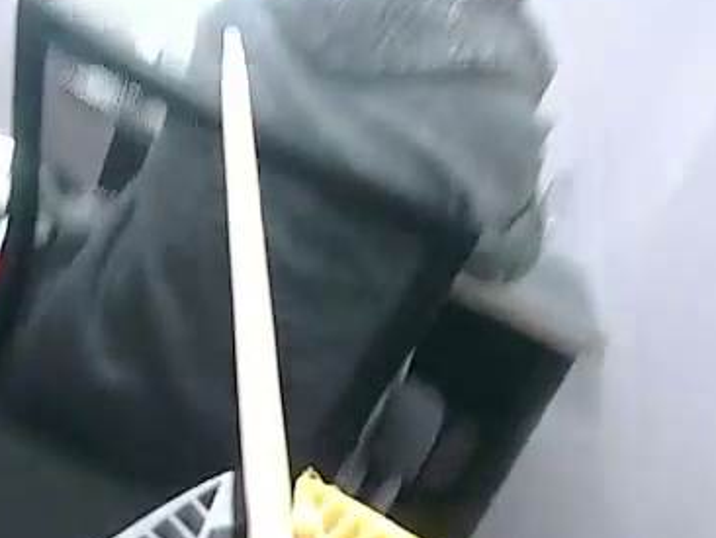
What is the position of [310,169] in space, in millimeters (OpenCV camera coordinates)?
(-40, -83, 752)

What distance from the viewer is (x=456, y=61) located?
0.819 meters

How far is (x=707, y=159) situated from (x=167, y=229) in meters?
1.097

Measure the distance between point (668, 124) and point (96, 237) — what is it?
3.658 feet

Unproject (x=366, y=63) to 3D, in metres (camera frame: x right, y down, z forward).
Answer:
(0.007, -0.184, 0.818)

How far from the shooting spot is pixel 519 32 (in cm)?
84.5

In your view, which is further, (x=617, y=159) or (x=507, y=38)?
(x=617, y=159)

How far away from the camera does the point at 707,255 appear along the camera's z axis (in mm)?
1529

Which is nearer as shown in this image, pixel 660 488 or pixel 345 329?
pixel 345 329

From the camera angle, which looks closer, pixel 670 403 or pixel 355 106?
pixel 355 106

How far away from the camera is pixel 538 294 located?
1552mm

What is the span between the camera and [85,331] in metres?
0.861

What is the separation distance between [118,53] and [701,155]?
3.869ft

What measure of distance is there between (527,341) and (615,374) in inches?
8.31

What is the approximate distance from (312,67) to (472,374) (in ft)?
2.822

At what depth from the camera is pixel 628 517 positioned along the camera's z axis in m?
1.513

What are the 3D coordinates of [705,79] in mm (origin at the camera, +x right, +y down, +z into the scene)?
(590, -321, 1595)

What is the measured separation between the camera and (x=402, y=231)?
76.0 centimetres

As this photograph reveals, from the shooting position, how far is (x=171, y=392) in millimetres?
846

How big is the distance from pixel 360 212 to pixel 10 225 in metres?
0.344

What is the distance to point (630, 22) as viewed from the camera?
1619 millimetres
